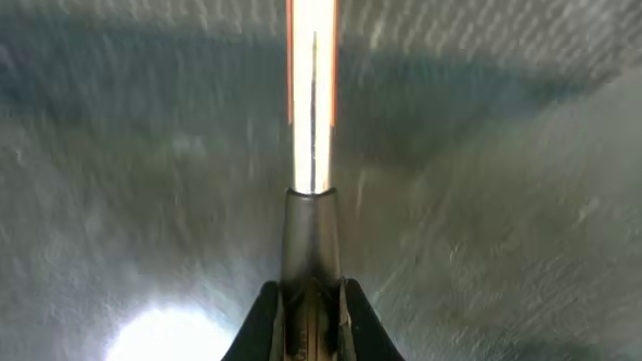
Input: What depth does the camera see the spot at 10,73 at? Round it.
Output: The depth is 10 inches.
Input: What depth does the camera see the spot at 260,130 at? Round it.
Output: The depth is 10 inches.
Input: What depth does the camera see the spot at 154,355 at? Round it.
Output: The depth is 8 inches.
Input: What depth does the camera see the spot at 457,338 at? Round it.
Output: The depth is 9 inches.
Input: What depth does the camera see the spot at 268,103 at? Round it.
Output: The depth is 10 inches.
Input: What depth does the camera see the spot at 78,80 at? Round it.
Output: The depth is 10 inches.
